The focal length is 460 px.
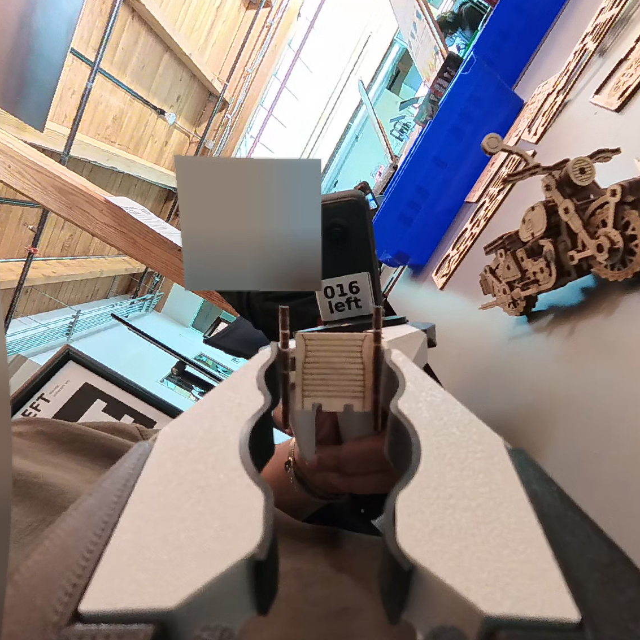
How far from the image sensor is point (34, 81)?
2.353 meters

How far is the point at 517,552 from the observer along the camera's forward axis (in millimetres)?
65

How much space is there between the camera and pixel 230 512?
0.241 feet

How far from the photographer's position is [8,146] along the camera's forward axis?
215.7cm

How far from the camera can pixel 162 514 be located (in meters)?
0.073

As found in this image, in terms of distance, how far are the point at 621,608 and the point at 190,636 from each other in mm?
61

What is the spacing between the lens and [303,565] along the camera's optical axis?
0.292 m

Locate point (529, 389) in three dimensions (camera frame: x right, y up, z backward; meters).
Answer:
(0.111, -0.039, -0.234)

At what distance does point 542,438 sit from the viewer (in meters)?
0.197

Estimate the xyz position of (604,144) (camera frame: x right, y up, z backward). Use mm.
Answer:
(199, 117, -337)

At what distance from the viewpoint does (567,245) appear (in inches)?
9.14

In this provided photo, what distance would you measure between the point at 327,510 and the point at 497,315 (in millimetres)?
204

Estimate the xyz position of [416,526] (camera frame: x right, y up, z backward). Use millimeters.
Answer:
(16, -35, -70)

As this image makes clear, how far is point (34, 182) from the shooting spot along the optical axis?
2.177 meters
